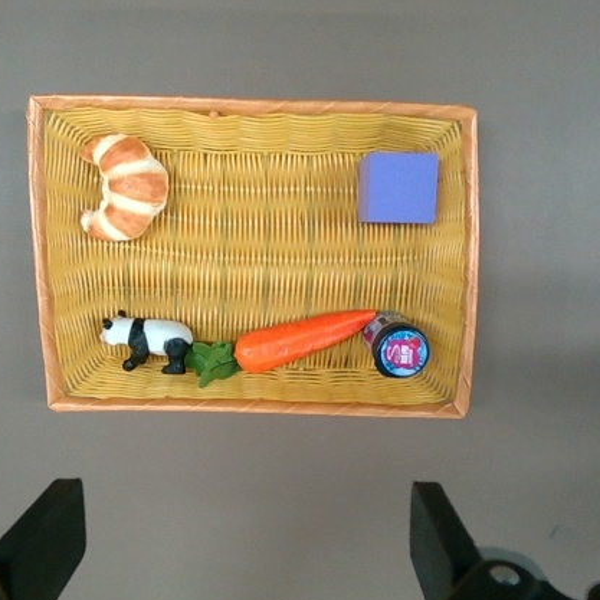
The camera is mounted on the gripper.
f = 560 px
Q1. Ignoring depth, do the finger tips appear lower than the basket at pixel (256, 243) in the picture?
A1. Yes.

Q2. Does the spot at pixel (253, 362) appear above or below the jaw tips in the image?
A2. In the image, the spot at pixel (253, 362) is above the jaw tips.

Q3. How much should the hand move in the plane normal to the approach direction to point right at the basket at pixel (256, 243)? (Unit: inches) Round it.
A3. Shift 1 inch to the left and 3 inches up.

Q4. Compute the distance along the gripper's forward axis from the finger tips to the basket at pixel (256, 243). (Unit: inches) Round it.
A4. 16 inches more.

